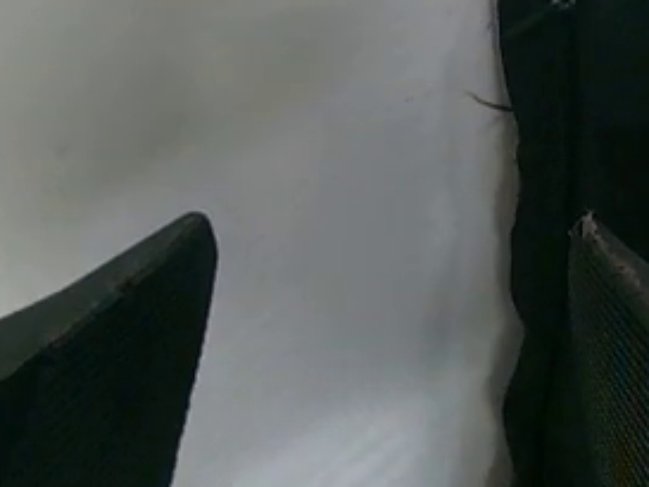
[request] More than 38 cm between the camera and point [566, 210]? Answer yes or no.
[reply] no
[request] Work out how far point [540, 181] is from the camera's viewpoint. (Unit: centimetres)
[reply] 22.1 cm
[request] What depth would a depth sensor at the camera report for point [224, 24]? (Unit: centimetres)
[reply] 19.9 cm
